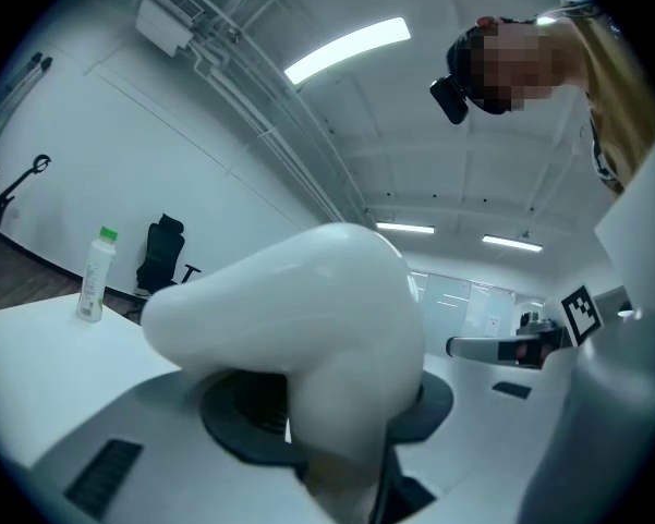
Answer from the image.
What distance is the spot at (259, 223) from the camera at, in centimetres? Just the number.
264.2
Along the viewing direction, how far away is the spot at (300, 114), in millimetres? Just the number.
2143
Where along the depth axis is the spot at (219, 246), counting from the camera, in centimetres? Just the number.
212.9
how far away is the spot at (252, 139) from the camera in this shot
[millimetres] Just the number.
2172
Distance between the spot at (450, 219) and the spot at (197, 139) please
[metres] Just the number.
5.168
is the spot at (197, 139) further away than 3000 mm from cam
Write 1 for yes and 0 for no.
0
